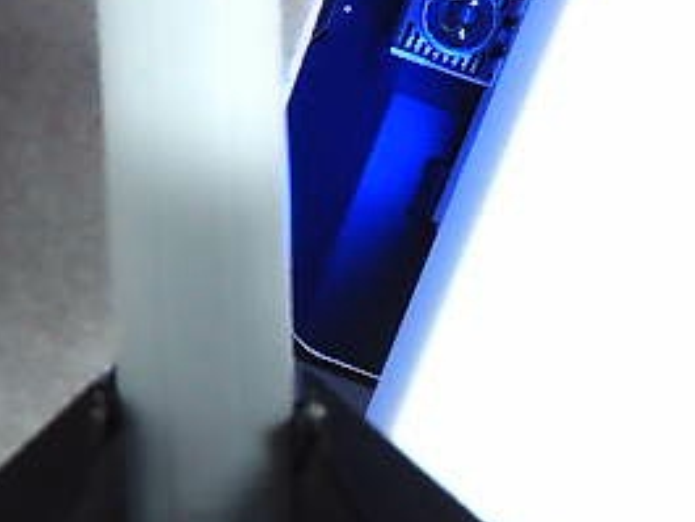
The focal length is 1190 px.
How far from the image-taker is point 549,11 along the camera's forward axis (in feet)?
0.744

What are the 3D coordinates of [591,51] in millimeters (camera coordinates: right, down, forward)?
(45, -39, 225)

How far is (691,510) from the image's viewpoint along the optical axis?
24.2cm

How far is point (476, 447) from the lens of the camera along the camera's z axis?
0.763ft

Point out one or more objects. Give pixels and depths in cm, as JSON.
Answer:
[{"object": "cup brush", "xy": [190, 69], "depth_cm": 11.0}]

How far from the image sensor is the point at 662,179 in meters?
0.230

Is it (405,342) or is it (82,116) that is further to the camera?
(405,342)

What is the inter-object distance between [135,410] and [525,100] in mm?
129

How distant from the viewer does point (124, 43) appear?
111 millimetres

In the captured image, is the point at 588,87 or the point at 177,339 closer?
the point at 177,339

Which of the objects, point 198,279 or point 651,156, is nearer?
point 198,279

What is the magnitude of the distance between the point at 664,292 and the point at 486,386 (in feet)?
0.124

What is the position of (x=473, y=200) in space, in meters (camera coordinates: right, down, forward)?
(0.024, -0.012, 0.230)

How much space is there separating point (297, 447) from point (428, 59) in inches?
30.76

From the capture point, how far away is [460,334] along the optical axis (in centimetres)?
22.9

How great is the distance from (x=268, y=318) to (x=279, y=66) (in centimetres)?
2.5

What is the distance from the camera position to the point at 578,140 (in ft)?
0.744

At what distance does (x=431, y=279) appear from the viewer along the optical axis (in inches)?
9.17
